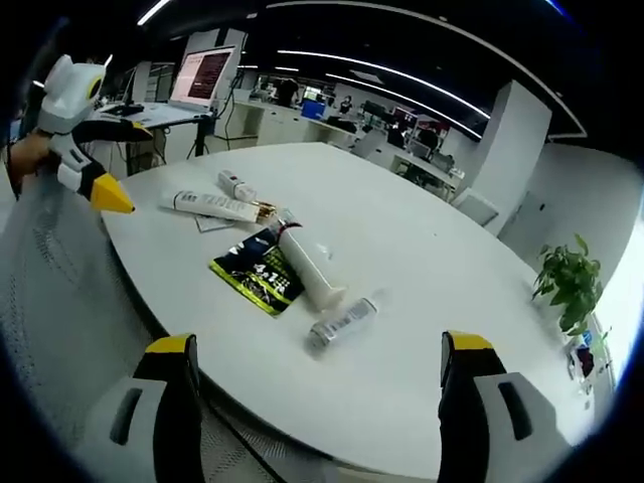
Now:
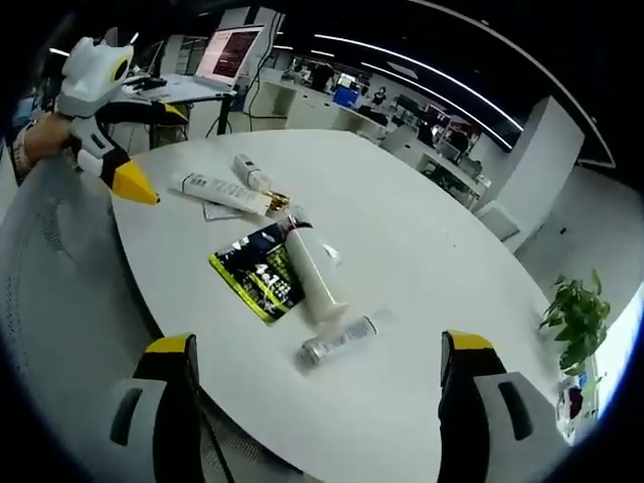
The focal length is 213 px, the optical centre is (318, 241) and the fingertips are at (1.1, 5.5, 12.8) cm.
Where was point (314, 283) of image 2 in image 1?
[312, 275]
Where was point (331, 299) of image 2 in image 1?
[329, 286]
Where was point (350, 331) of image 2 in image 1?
[352, 311]
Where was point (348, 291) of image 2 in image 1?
[344, 277]
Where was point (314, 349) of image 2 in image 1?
[323, 332]
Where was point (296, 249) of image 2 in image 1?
[290, 246]
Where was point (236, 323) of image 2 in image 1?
[243, 319]
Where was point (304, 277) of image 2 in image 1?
[301, 271]
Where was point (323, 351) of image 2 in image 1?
[331, 332]
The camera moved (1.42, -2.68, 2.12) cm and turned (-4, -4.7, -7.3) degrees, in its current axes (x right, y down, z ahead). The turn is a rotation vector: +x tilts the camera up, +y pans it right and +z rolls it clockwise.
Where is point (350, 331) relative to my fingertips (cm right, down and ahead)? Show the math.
In image 1: (352, 311)
Lens distortion: too large to triangulate
Estimated depth ≈ 21.1 cm
Right of the camera ≈ 3.4 cm
Down from the camera ≈ 9.6 cm
Offset = (right, down, depth) - fingertips = (3.4, 9.6, 21.1) - (1.1, 5.5, 12.8) = (2.3, 4.1, 8.3) cm
Between the fingers? no
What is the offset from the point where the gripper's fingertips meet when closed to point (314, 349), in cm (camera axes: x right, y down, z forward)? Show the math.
In image 1: (323, 332)
Lens distortion: too large to triangulate
Estimated depth ≈ 18.4 cm
Right of the camera ≈ -0.4 cm
Down from the camera ≈ 10.2 cm
Offset = (right, down, depth) - fingertips = (-0.4, 10.2, 18.4) - (1.1, 5.5, 12.8) = (-1.5, 4.7, 5.6) cm
Between the fingers? no
